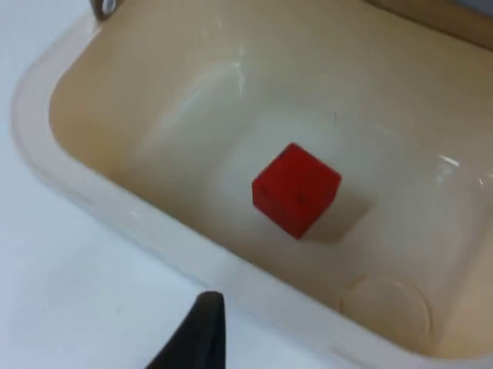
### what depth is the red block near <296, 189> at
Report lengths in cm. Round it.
35 cm

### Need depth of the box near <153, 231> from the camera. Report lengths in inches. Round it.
10 in

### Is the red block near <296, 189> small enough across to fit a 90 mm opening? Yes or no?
yes

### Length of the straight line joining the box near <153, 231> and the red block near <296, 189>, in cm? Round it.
14 cm

